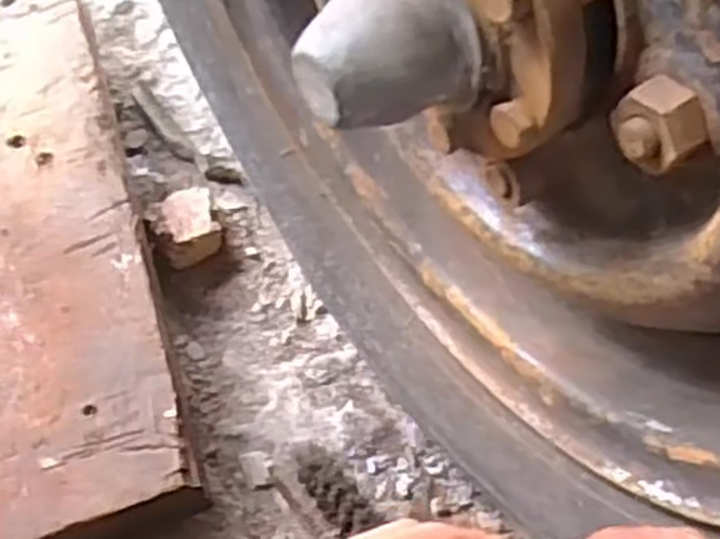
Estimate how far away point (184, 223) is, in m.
0.692
